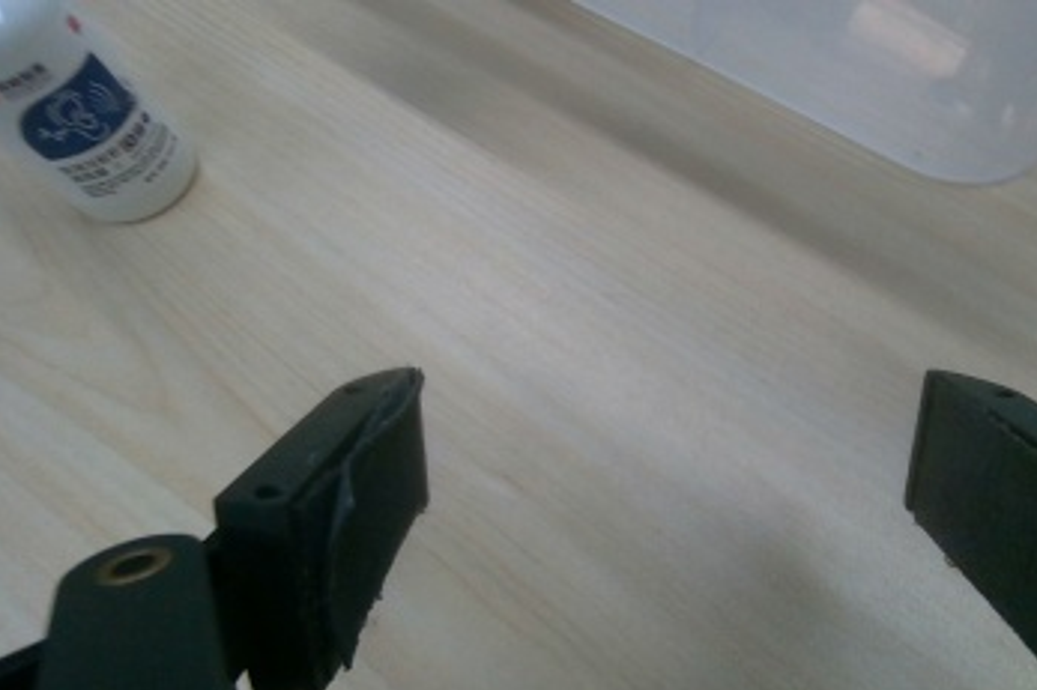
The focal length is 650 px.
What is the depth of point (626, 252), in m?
0.156
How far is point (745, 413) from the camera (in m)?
0.141
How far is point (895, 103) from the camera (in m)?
0.175
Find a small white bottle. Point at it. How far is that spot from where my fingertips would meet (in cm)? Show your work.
Where the fingertips would meet: pixel (656, 408), depth ≈ 11.2 cm
Small white bottle: pixel (58, 106), depth ≈ 13.2 cm
Forward = object depth - fingertip depth = 13.2 - 11.2 = 2.0 cm
Right of the fingertips ≈ -12.1 cm
Down from the fingertips ≈ -6.1 cm
Total distance = √(forward² + right² + down²) = √(2.0² + (-12.1)² + (-6.1)²) = 13.7 cm
